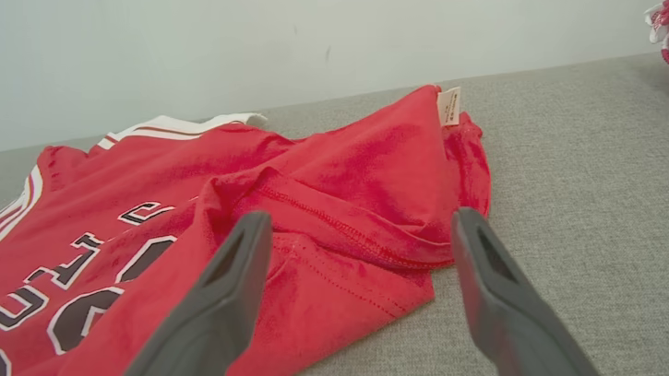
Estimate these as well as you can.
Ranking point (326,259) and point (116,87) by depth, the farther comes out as point (116,87).
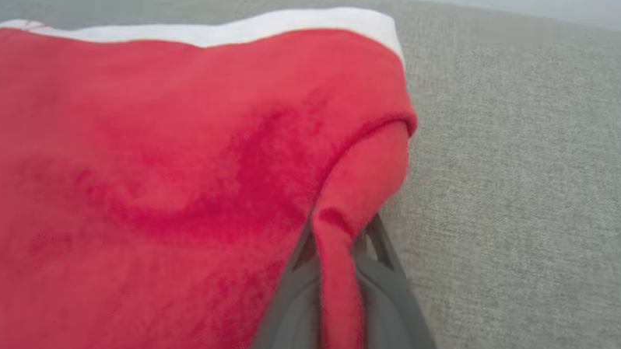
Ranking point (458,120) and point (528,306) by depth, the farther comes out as point (458,120).
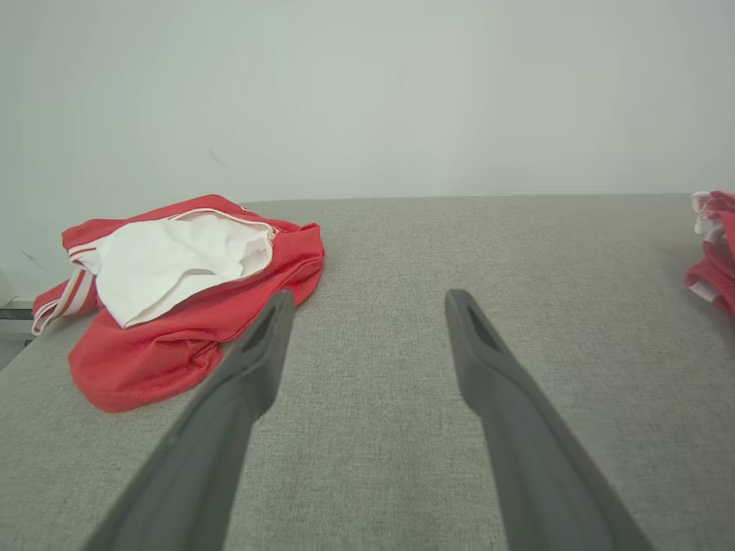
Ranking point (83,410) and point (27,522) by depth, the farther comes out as point (83,410).
